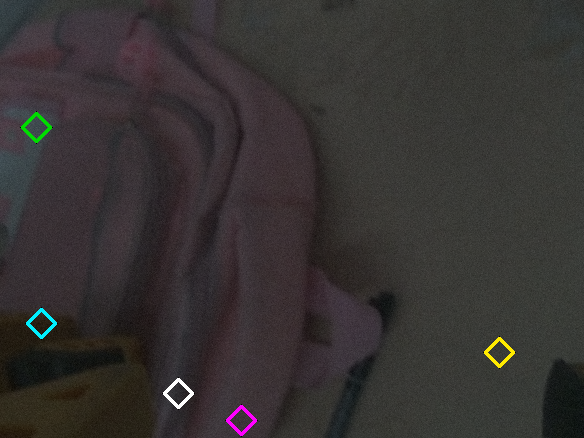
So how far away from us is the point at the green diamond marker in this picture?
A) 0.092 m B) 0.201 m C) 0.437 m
C
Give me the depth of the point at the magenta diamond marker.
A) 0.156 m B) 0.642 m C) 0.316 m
C
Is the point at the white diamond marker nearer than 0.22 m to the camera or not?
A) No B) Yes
A
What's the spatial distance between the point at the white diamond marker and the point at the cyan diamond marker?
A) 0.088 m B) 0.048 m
A
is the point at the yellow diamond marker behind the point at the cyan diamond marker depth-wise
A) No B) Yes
A
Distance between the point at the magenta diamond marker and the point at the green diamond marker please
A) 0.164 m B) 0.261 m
B
